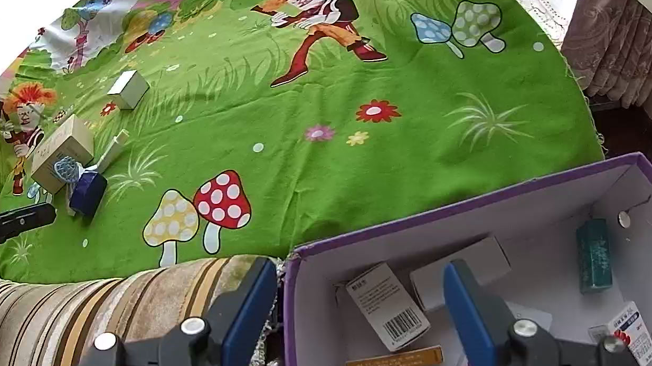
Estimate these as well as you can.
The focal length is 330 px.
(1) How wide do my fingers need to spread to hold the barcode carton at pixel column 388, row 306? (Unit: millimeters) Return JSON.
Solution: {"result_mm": 40}
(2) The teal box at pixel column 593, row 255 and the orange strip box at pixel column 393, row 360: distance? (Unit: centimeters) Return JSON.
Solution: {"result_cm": 20.8}
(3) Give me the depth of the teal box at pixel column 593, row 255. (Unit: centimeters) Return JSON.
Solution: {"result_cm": 24.4}
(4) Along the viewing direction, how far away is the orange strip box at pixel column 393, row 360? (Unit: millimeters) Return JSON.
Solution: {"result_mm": 230}
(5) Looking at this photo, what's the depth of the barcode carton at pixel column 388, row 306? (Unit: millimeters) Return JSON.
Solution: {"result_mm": 247}
